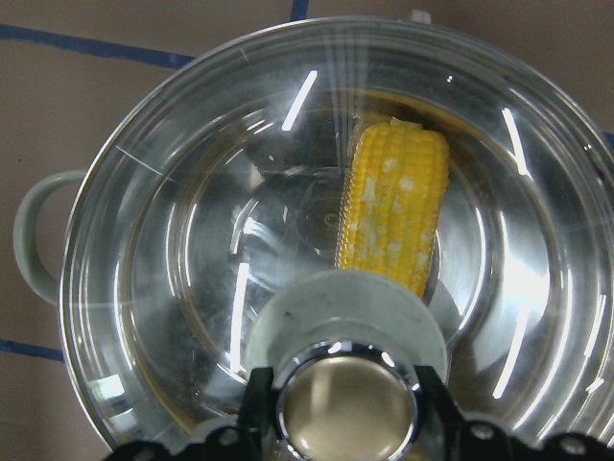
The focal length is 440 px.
Q1. What two moves in the plane perpendicular to the gripper's axis would put the TCP in line with the lid? Answer in centimetres. Tell me briefly.
A1. That's 7.4cm to the left and 6.3cm up.

Q2. In the image from the wrist camera, what shift lines the gripper up on the corn? Answer in centimetres. Tell me briefly.
A2. 3.1cm to the right and 7.4cm up, then it's aligned.

Q3. What distance along the pointing axis separates the jaws from the lid? Answer in centimetres. Tell me briefly.
A3. 11.4cm forward.

Q4. How much further along its pointing direction must the tool tip go to reach the level of the corn? Answer in centimetres. Tell me briefly.
A4. Estimated 6.7cm.

